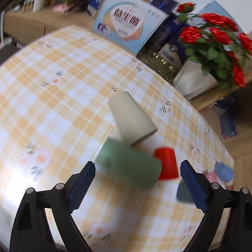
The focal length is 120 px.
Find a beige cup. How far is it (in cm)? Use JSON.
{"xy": [132, 118], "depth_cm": 21.8}
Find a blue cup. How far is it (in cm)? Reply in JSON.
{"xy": [224, 171], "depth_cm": 38.7}
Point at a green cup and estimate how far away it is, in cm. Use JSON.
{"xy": [128, 166], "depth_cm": 18.3}
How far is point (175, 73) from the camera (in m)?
0.577
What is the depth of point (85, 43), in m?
0.306
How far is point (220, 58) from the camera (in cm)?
22.8
